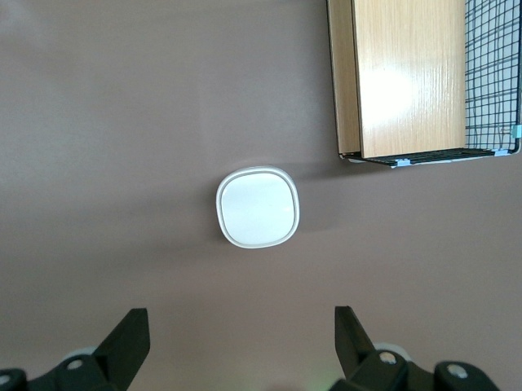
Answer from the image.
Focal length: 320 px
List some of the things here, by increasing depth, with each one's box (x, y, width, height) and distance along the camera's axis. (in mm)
1. black wire basket: [342, 0, 180, 167], 409 mm
2. light wooden board: [329, 0, 136, 157], 451 mm
3. white plastic container: [216, 166, 83, 82], 505 mm

